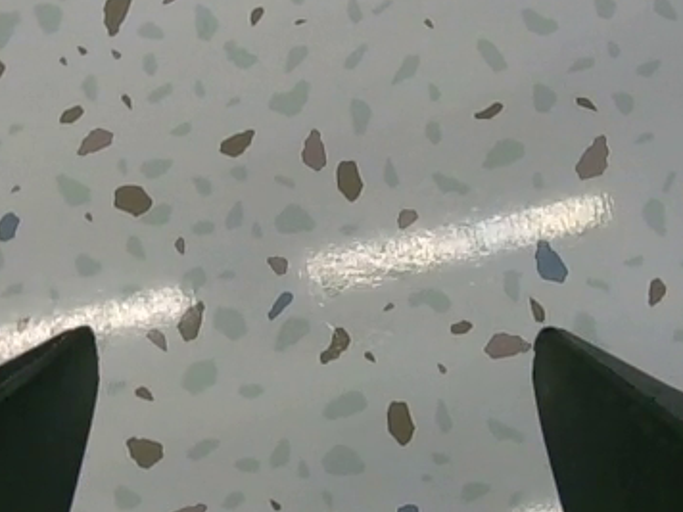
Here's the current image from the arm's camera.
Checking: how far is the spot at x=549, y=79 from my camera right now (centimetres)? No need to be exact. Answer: The camera is 36 centimetres from the spot at x=549, y=79.
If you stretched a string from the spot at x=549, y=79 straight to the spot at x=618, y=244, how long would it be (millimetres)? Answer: About 85 millimetres.
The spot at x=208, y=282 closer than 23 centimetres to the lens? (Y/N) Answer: N
